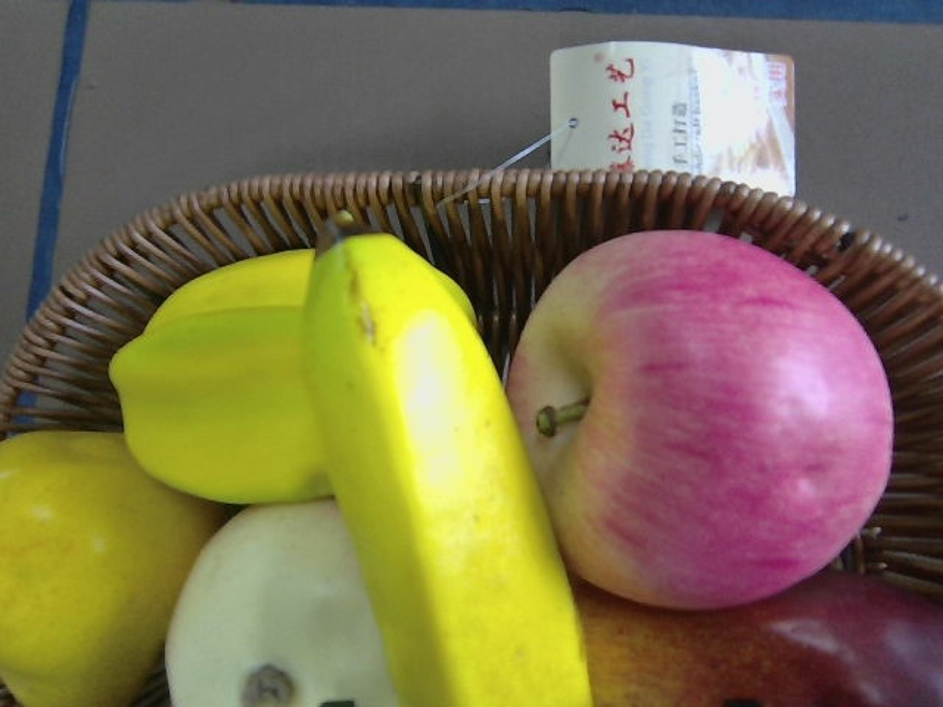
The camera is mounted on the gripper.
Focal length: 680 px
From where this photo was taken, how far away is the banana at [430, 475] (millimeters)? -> 126 millimeters
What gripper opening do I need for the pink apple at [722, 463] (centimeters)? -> 7.1 centimeters
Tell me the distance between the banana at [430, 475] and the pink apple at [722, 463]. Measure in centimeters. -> 5.2 centimeters
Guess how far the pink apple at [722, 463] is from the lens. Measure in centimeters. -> 12.1 centimeters
